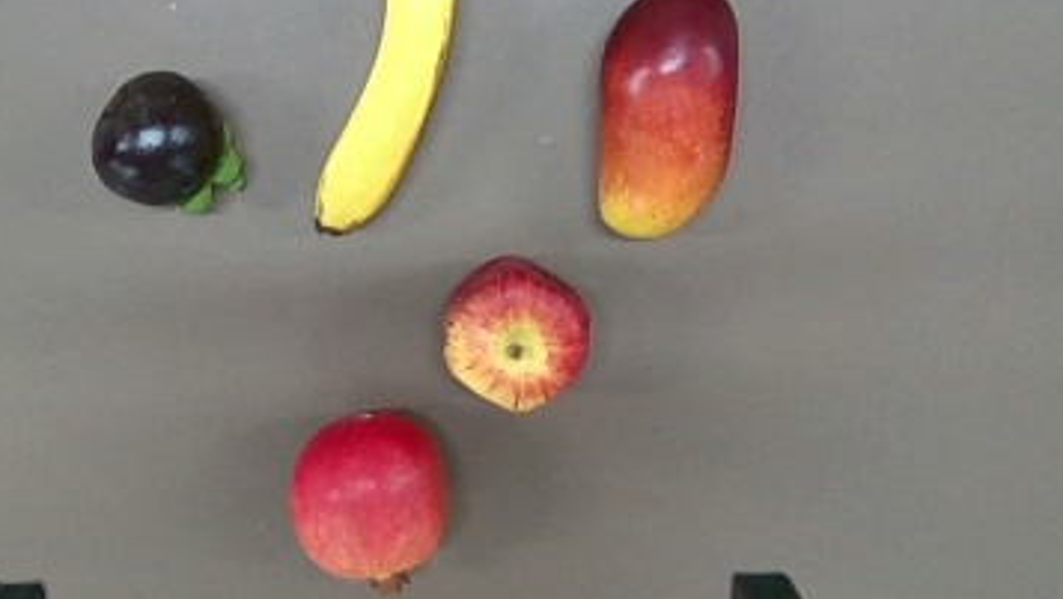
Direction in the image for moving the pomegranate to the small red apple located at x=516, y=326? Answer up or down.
up
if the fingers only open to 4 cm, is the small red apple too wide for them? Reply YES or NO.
YES
